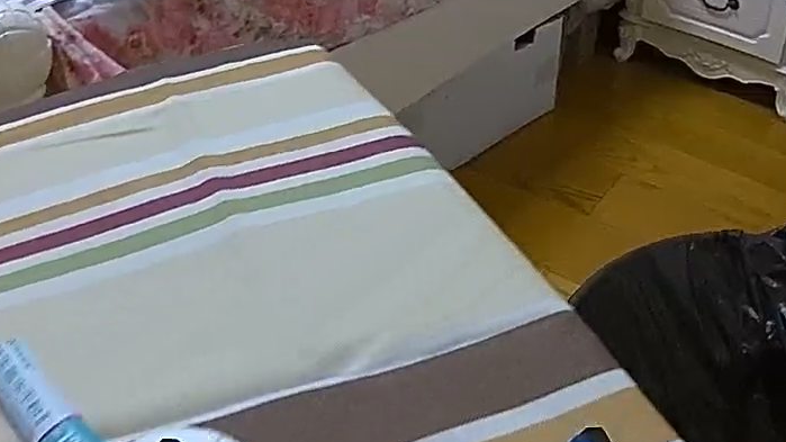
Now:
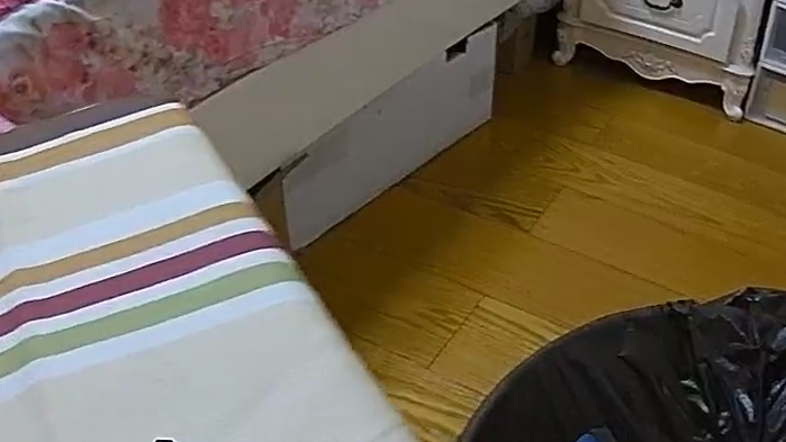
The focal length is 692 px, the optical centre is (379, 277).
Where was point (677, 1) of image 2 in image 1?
[734, 3]
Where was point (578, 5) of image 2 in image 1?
[639, 3]
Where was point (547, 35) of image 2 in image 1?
[609, 31]
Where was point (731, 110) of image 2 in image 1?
[783, 111]
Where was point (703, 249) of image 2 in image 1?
hidden
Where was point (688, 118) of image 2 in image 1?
[742, 117]
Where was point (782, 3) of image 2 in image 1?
out of view
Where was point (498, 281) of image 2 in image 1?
[559, 258]
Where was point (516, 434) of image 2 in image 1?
[600, 323]
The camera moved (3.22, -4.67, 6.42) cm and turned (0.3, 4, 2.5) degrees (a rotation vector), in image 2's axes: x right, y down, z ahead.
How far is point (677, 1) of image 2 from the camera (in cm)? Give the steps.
Match in image 1: (734, 3)
Lens distortion: too large to triangulate
Estimated depth ≈ 148.6 cm
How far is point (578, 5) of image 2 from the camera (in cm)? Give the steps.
Match in image 1: (639, 3)
Lens distortion: too large to triangulate
Estimated depth ≈ 163.9 cm
